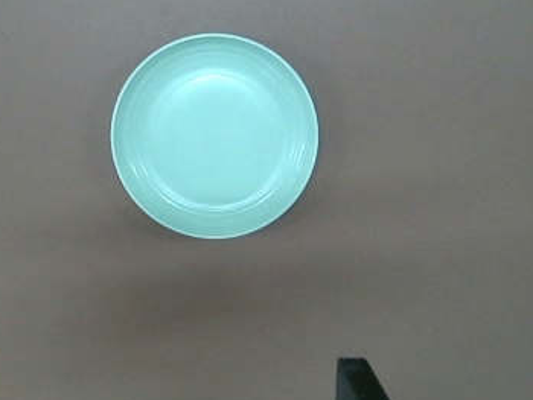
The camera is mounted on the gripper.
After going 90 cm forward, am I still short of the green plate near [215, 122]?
No

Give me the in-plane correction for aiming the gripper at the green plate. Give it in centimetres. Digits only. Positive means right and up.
2.4, 5.0

